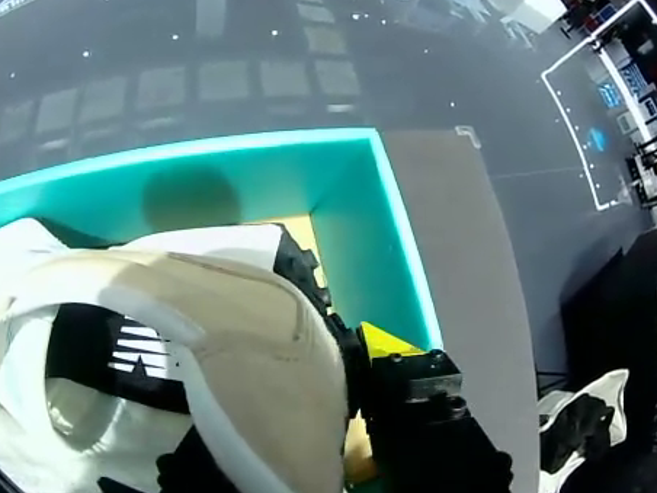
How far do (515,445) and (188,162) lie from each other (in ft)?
1.715

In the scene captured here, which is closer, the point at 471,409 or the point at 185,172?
the point at 185,172

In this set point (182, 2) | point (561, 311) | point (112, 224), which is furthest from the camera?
point (561, 311)

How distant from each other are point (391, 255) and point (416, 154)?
23.4 cm

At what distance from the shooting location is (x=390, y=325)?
18.9 centimetres

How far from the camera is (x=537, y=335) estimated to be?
1.221 metres

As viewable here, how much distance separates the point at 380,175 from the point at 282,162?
55mm

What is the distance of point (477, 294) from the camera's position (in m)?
0.349

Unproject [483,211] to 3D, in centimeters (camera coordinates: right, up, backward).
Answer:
(21.0, 4.4, -37.9)

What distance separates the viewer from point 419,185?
351mm

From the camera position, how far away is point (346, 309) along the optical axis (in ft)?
0.826

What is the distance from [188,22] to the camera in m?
0.298

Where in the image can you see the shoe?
[153, 345]

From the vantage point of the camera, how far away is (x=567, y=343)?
1.298 m

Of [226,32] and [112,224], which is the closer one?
[112,224]

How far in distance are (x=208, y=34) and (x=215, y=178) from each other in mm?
286

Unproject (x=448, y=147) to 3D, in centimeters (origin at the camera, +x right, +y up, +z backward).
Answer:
(16.4, 13.2, -38.3)

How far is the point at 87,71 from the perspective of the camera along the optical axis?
0.789 ft
